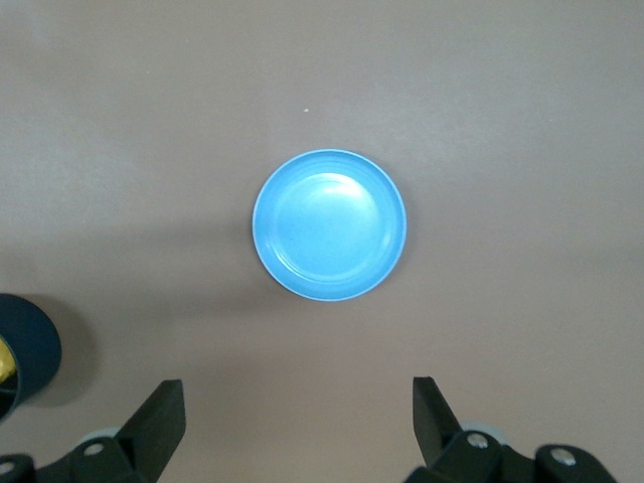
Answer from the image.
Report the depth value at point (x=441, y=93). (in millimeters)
495 millimeters
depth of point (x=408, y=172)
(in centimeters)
51.1 centimeters
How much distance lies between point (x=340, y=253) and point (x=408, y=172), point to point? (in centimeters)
13.8 centimeters
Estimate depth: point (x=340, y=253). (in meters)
0.523 meters
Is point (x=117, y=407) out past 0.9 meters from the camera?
no
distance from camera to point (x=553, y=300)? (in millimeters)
533 millimeters
